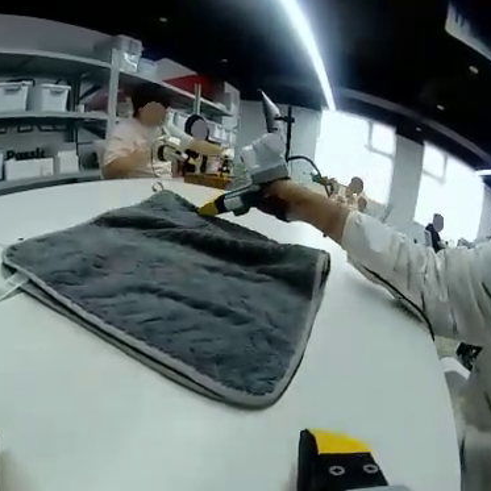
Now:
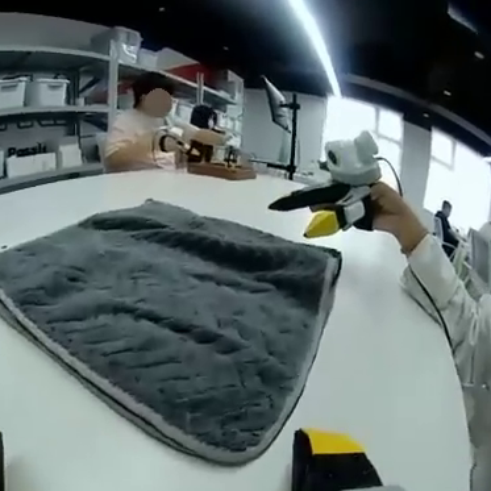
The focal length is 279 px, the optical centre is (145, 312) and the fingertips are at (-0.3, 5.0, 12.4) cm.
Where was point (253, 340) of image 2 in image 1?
[259, 316]
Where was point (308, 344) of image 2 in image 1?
[304, 321]
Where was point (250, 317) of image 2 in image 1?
[255, 300]
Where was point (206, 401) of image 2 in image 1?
[229, 357]
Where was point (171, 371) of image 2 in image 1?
[197, 335]
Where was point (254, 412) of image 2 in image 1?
[267, 367]
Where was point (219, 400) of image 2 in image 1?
[238, 357]
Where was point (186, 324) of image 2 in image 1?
[203, 302]
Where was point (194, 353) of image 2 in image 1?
[213, 323]
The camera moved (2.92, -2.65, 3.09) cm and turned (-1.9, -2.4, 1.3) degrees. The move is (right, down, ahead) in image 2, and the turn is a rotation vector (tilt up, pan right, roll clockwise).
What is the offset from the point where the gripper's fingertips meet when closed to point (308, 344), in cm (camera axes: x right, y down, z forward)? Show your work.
Same point in image 1: (304, 321)
Lens distortion: too large to triangulate
Depth: about 18.5 cm
Right of the camera: about 12.4 cm
Down from the camera: about 2.4 cm
From the fingertips = (right, down, depth) - fingertips = (12.4, 2.4, 18.5) - (-0.3, 5.0, 12.4) = (12.7, -2.6, 6.1) cm
Between the fingers? no
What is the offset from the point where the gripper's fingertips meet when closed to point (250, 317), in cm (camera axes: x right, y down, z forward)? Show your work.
Same point in image 1: (255, 300)
Lens distortion: too large to triangulate
Depth: about 20.9 cm
Right of the camera: about 8.3 cm
Down from the camera: about 0.4 cm
From the fingertips = (right, down, depth) - fingertips = (8.3, 0.4, 20.9) - (-0.3, 5.0, 12.4) = (8.6, -4.6, 8.5) cm
Between the fingers? no
